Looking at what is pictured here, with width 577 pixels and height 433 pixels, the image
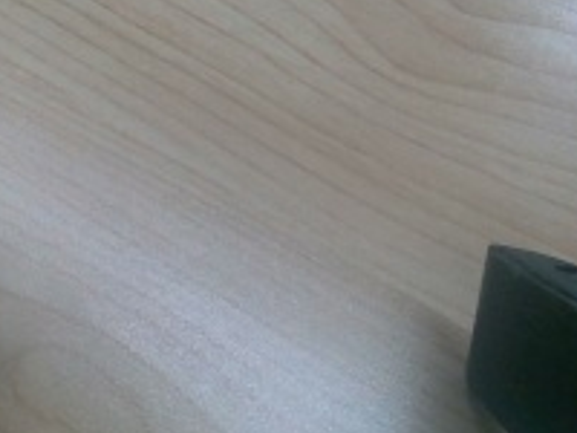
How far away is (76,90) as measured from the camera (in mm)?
126

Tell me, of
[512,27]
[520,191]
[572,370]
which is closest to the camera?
[572,370]

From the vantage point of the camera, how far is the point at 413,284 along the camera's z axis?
11.6 centimetres

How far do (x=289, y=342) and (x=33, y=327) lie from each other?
0.142 feet

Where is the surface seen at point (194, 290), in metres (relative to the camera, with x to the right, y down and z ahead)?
(-0.016, 0.013, 0.108)

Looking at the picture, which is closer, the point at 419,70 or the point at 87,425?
the point at 87,425

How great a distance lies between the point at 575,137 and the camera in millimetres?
139

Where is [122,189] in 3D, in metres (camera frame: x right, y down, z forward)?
(-0.031, -0.005, 0.116)

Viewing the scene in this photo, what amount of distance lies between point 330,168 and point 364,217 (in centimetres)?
1.2

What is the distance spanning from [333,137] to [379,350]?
4.4 centimetres

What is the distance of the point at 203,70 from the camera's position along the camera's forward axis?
134 millimetres

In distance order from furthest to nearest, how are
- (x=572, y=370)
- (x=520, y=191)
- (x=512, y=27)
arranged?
(x=512, y=27)
(x=520, y=191)
(x=572, y=370)

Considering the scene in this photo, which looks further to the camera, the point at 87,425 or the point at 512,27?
the point at 512,27

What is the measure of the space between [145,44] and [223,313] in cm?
6.4

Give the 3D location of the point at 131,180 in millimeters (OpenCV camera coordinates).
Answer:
(-30, -7, 117)

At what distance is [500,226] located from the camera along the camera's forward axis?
4.92 inches

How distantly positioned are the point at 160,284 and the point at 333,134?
0.156 feet

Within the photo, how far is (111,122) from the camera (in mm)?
123

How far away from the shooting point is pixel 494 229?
4.89 inches

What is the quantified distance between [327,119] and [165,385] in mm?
63

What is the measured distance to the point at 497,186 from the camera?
13.0cm

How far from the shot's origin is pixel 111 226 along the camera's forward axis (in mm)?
111

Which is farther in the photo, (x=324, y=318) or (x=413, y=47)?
(x=413, y=47)
